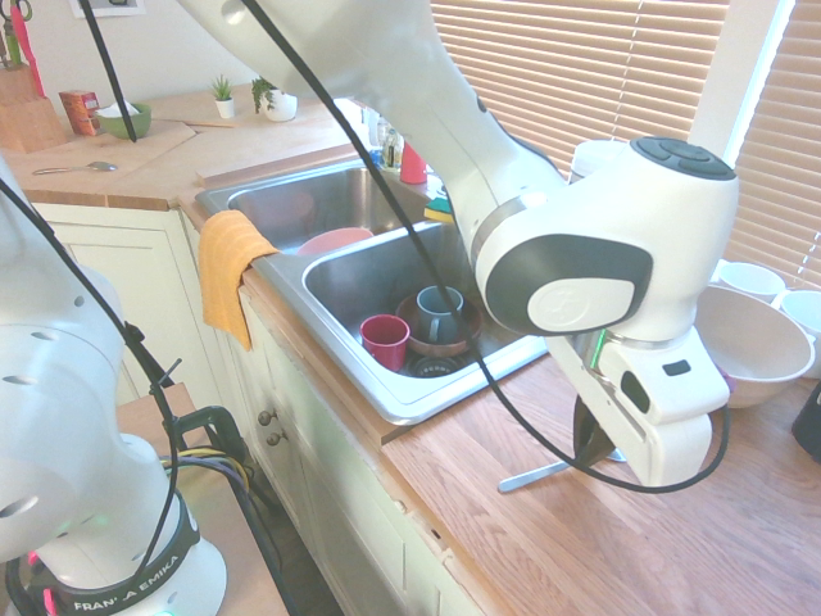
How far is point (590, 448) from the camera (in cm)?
50.8
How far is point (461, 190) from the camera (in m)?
0.410
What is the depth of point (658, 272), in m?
0.338
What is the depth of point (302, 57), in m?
0.229
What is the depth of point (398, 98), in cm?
34.4
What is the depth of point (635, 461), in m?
0.421
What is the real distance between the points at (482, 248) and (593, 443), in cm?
26.4
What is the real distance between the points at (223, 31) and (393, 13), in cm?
7.7
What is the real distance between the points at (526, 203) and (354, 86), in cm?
14.2
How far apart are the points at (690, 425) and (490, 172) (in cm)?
24.2
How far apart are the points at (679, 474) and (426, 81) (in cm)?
34.5
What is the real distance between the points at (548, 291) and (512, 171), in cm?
11.2
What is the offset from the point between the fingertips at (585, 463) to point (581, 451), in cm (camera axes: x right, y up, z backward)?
-0.7, 1.7, 1.0
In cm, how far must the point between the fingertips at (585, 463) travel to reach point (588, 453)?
3.9
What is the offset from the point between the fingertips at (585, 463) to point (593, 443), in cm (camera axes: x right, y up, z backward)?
-0.9, 3.5, 4.7
